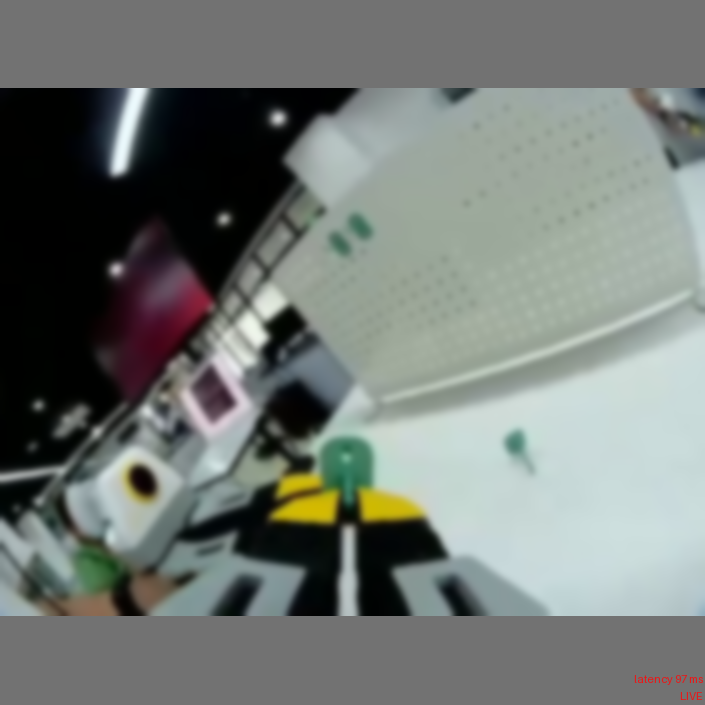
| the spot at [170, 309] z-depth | 655 millimetres |
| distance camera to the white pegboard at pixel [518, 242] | 305 millimetres |
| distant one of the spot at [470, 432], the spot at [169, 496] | the spot at [470, 432] |
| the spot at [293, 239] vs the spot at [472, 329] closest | the spot at [472, 329] |
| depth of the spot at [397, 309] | 465 millimetres |
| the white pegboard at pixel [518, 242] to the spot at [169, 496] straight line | 446 millimetres |
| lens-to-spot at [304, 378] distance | 2674 millimetres |
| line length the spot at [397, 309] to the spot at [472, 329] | 128 millimetres |
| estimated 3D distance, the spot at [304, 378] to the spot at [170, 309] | 2054 millimetres |
